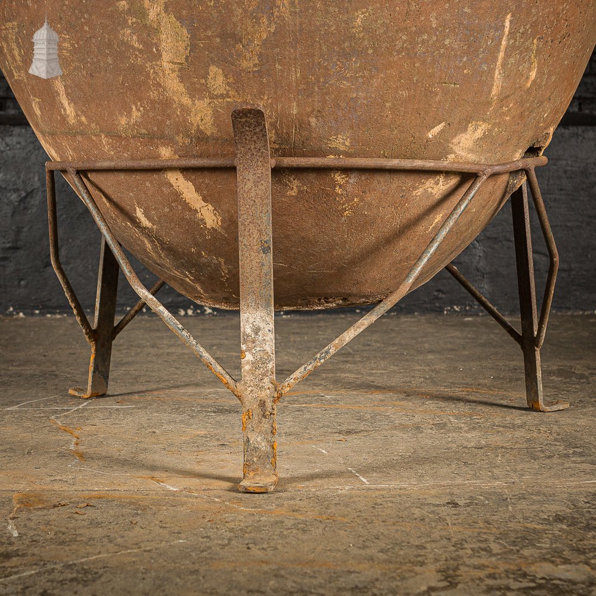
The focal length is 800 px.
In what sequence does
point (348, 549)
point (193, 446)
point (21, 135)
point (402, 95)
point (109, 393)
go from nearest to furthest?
1. point (348, 549)
2. point (402, 95)
3. point (193, 446)
4. point (109, 393)
5. point (21, 135)

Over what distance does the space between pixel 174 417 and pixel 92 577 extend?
105 cm

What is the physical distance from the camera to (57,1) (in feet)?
5.34

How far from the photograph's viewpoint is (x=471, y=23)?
154 cm

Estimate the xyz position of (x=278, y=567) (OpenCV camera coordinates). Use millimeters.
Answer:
(-30, 415, 1228)

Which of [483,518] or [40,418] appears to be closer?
[483,518]

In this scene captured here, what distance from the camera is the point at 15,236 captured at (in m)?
4.45

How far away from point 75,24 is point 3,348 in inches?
84.7

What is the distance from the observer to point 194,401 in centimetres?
245

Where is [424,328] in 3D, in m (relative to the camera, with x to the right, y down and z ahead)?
(0.64, 0.16, 4.03)

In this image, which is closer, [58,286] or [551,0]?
[551,0]

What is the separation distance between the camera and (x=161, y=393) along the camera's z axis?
2570 mm

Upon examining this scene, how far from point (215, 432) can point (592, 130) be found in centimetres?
340

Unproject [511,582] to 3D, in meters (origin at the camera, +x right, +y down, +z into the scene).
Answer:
(0.32, 0.42, 1.18)

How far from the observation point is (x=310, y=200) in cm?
165

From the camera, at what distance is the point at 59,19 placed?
5.38 feet

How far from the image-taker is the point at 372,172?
5.38ft

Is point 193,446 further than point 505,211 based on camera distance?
No

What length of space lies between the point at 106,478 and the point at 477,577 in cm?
84

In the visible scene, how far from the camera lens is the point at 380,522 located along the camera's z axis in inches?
55.8

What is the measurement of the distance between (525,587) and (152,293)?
1506 millimetres

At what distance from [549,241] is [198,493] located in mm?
1272

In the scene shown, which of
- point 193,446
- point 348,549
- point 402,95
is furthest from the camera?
point 193,446
